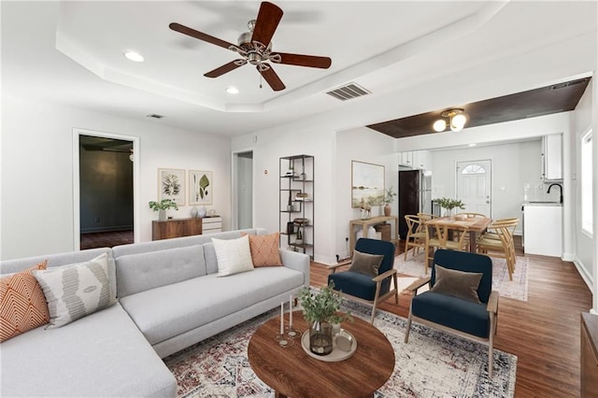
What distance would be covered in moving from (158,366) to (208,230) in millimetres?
4819

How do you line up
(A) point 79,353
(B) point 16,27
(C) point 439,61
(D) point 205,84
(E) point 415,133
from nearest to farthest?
1. (A) point 79,353
2. (B) point 16,27
3. (C) point 439,61
4. (D) point 205,84
5. (E) point 415,133

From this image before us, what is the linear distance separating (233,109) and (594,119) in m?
4.57

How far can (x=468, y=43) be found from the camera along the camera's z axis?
2584 millimetres

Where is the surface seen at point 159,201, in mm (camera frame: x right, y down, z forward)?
(-2857, 48, 5387)

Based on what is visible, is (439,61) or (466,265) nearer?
(466,265)

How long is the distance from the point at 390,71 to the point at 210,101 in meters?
2.87

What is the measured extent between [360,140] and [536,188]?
5357mm

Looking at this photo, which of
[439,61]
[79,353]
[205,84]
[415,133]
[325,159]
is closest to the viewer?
[79,353]

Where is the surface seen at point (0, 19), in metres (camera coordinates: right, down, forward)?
(-2.32, -1.40, 2.04)

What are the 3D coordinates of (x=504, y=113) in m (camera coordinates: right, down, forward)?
(3.85, -1.61, 4.95)

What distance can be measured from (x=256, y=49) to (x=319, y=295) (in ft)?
6.40

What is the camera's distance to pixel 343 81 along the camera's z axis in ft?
11.2

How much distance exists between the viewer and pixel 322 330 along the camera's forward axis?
1.56 metres

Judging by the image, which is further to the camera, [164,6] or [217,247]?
[217,247]

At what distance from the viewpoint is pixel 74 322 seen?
177 centimetres

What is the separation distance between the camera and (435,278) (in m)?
2.52

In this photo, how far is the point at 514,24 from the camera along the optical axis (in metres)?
2.31

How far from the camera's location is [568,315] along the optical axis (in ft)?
9.20

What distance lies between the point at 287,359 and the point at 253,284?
1132 mm

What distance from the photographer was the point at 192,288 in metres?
2.44

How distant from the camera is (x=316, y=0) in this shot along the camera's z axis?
212 centimetres

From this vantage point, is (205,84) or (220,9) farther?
(205,84)
